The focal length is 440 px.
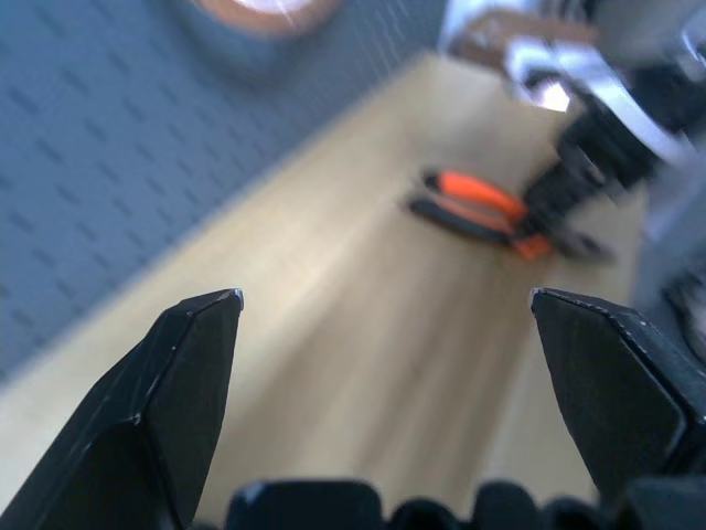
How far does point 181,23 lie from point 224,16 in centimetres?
3.9

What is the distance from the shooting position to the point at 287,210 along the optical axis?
350 millimetres

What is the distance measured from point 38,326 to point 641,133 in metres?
0.349

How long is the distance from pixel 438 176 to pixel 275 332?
0.692ft

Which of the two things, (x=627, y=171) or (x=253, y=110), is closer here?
(x=627, y=171)

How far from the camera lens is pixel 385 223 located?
1.143 ft

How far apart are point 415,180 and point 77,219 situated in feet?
0.861

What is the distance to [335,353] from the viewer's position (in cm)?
26.9

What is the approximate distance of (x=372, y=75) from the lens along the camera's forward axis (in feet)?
1.493

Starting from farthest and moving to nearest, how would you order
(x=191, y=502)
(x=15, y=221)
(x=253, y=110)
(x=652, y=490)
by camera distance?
1. (x=253, y=110)
2. (x=15, y=221)
3. (x=191, y=502)
4. (x=652, y=490)

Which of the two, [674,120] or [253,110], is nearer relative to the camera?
[674,120]

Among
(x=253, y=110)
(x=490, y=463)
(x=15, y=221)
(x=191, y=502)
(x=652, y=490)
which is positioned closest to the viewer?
(x=652, y=490)

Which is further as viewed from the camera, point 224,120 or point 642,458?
point 224,120

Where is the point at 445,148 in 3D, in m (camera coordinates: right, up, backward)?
(0.090, 0.116, -0.426)

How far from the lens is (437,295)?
0.996ft

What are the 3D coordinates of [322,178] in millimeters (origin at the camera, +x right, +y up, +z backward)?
(-26, 77, -381)

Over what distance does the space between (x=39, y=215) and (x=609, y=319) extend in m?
0.242

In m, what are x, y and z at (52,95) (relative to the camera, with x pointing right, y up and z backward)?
(-0.133, 0.076, -0.190)

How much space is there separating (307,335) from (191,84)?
0.165 meters

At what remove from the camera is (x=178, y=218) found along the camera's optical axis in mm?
297

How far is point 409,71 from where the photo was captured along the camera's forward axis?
53.1cm

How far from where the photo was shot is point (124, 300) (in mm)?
281

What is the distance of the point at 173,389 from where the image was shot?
0.221ft
